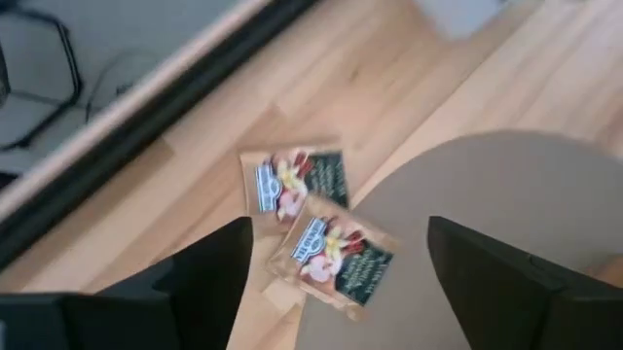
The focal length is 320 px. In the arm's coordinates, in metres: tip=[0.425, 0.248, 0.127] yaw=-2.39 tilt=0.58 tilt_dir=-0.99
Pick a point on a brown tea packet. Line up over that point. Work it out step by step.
Brown tea packet: pixel (332, 258)
Spot straight below the gripper: (310, 241)
Error right in the picture ≈ 0.016 m
Error up in the picture ≈ -0.012 m
Picture right, in the arm's axes = (cos(yaw), sin(yaw)) = (cos(-2.39), sin(-2.39)) = (-0.731, -0.683)
Picture up, in the arm's axes = (-sin(yaw), cos(yaw)) = (0.683, -0.731)
Move = error right · picture right + error up · picture up = 0.016 · (-0.731, -0.683) + (-0.012) · (0.683, -0.731) = (-0.020, -0.002) m
Goal = tip + move = (0.425, 0.248) + (-0.020, -0.002) = (0.405, 0.246) m
Length of the move = √((-0.020)² + (-0.002)²) = 0.02010 m
Lined up already (within 0.02 m)? 0.02010 ≥ 0.02, so no
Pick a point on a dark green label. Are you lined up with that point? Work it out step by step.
Dark green label: pixel (325, 178)
Spot straight below the gripper: (310, 241)
Error right in the picture ≈ 0.011 m
Error up in the picture ≈ 0.046 m
Picture right, in the arm's axes = (cos(yaw), sin(yaw)) = (cos(-2.39), sin(-2.39)) = (-0.731, -0.683)
Picture up, in the arm's axes = (-sin(yaw), cos(yaw)) = (0.683, -0.731)
Move = error right · picture right + error up · picture up = 0.011 · (-0.731, -0.683) + 0.046 · (0.683, -0.731) = (0.023, -0.041) m
Goal = tip + move = (0.425, 0.248) + (0.023, -0.041) = (0.448, 0.207) m
Length of the move = √(0.023² + (-0.041)²) = 0.047 m
Lined up (within 0.02 m)? 0.047 ≥ 0.02, so no
